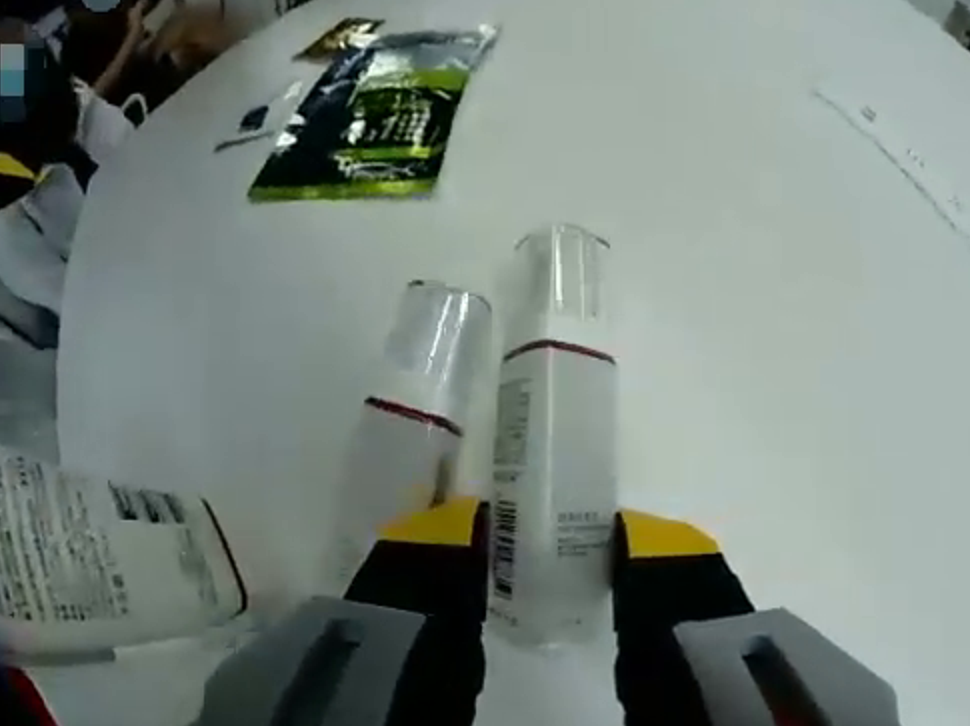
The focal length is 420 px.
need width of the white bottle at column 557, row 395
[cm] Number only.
3.1
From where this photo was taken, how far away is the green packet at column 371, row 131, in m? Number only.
0.194
